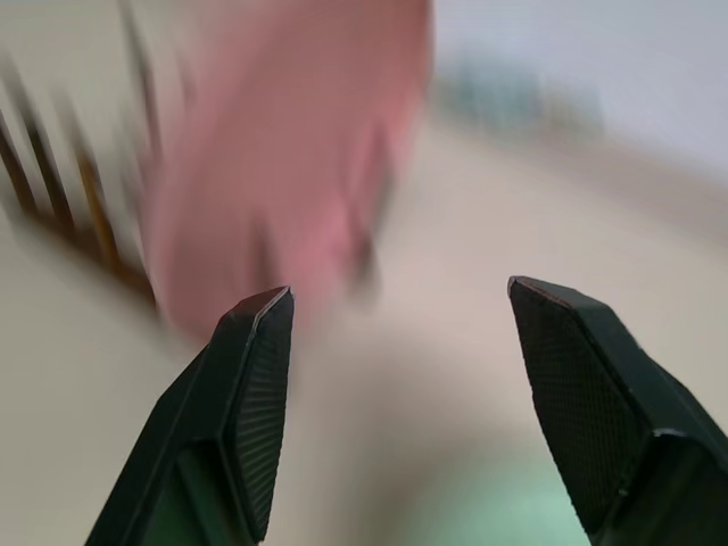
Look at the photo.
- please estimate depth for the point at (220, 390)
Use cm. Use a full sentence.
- Looking through the camera, the point at (220, 390) is about 6.4 cm away.
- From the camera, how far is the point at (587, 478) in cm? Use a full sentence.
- The point at (587, 478) appears at a camera distance of 6.9 cm.
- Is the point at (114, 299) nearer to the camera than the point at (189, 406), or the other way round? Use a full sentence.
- In this photo, of the point at (189, 406) and the point at (114, 299), the one closer to the camera is the point at (189, 406).
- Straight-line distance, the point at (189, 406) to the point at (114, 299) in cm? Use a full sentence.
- The vector from the point at (189, 406) to the point at (114, 299) has a length of 21.3 cm.
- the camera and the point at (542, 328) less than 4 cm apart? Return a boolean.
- False
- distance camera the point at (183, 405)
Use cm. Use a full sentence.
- The distance from the camera to the point at (183, 405) is 6.3 cm.
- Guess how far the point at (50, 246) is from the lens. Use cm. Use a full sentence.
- The distance between the lens and the point at (50, 246) is 26.3 cm.
